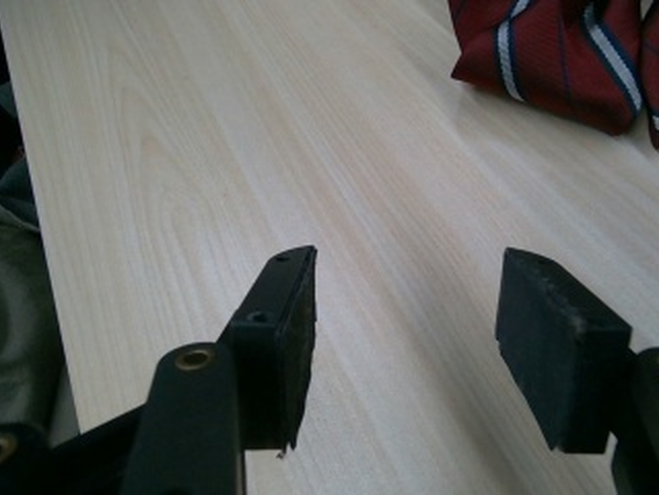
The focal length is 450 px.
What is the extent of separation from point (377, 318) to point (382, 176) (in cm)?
5.8

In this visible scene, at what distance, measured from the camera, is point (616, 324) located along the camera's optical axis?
65 mm

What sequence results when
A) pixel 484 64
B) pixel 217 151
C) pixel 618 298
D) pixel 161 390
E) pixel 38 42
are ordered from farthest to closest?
pixel 38 42 → pixel 217 151 → pixel 484 64 → pixel 618 298 → pixel 161 390

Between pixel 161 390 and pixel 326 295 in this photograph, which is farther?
pixel 326 295

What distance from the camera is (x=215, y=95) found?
0.746 feet

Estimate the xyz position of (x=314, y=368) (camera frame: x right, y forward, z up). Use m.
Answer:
(-0.005, 0.161, -0.043)

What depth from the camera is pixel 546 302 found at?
0.08m

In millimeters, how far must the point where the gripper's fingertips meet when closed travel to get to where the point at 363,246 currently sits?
61

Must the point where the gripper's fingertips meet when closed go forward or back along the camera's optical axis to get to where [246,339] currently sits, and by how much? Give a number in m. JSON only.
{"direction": "back", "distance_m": 0.039}

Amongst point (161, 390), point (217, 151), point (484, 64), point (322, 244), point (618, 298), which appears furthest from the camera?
point (217, 151)

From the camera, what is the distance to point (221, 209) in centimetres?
20.1

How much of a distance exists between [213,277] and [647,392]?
0.527 feet

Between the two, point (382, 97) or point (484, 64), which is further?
point (382, 97)

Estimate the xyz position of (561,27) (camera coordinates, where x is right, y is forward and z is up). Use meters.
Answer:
(0.077, 0.143, 0.073)

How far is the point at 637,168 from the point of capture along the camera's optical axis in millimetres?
146

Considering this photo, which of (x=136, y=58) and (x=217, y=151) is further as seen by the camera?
(x=136, y=58)

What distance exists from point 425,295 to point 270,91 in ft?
0.41

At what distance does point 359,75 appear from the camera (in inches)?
7.93

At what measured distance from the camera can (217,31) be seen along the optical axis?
244mm

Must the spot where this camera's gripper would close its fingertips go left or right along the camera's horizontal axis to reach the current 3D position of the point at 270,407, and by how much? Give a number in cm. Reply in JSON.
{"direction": "left", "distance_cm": 2.7}

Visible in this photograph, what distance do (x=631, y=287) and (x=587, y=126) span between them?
61mm

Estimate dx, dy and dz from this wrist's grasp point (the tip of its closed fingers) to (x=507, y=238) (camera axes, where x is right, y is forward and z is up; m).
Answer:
(0.045, 0.042, 0.012)

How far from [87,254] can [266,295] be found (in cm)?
17.1

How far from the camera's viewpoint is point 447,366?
145mm

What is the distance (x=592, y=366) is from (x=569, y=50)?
12.1cm

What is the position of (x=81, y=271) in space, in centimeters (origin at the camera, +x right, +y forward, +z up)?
(-11.5, 21.6, -1.1)

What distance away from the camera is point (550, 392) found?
0.245 feet
